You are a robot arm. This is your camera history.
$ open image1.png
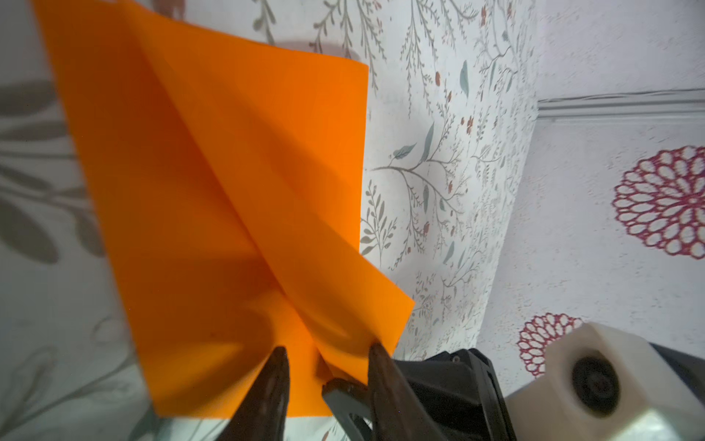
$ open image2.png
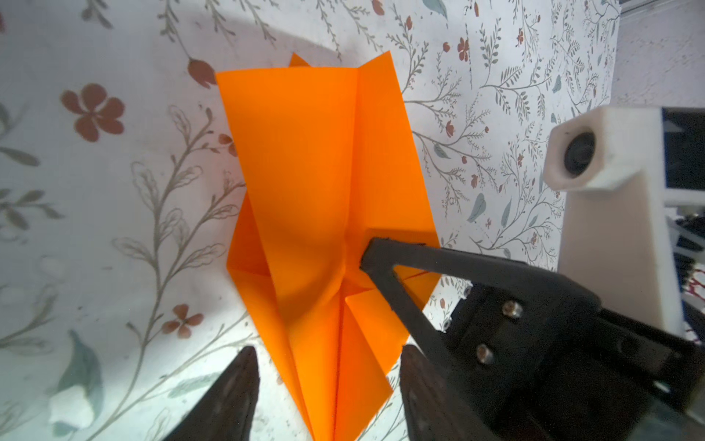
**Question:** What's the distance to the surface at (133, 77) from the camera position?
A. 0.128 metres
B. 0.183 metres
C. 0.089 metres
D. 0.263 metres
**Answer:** C. 0.089 metres

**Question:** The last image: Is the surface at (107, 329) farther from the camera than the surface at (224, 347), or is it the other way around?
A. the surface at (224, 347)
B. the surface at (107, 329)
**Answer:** A. the surface at (224, 347)

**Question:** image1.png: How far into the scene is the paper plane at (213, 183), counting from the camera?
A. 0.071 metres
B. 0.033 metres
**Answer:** A. 0.071 metres

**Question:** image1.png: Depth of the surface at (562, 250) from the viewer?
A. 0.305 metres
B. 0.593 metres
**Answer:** B. 0.593 metres

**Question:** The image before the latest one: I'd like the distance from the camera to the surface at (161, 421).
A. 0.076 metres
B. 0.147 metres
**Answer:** A. 0.076 metres

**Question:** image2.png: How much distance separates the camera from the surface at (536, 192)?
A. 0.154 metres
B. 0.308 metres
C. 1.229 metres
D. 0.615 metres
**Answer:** B. 0.308 metres

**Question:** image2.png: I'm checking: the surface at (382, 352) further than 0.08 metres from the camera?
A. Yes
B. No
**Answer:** A. Yes

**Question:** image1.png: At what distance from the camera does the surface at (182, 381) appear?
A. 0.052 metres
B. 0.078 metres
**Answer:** B. 0.078 metres

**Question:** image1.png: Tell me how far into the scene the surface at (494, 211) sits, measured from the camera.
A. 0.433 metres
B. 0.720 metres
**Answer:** A. 0.433 metres

